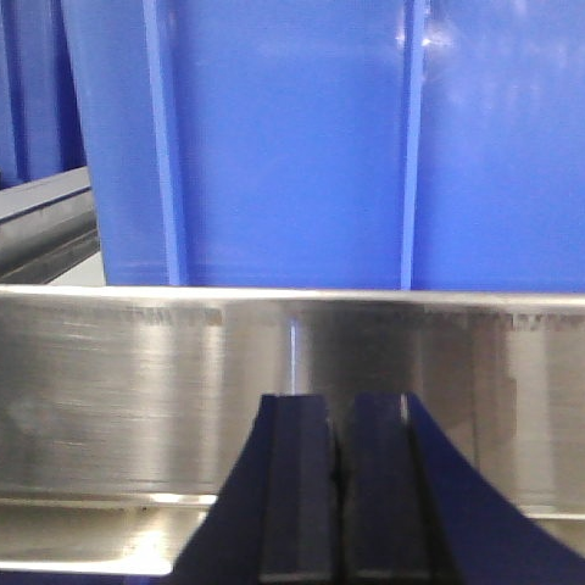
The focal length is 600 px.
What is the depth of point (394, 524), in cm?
7.7
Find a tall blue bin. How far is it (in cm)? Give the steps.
Location: (244, 121)
Endpoints: (87, 144), (401, 144)
Span in pixels = 401 - 87 = 314 px
Actual span: about 10.4 cm
Depth = focal length * actual span / span in pixels = 600 * 10.4 / 314 = 19.9 cm
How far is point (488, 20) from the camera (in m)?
0.17
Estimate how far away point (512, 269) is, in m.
0.20
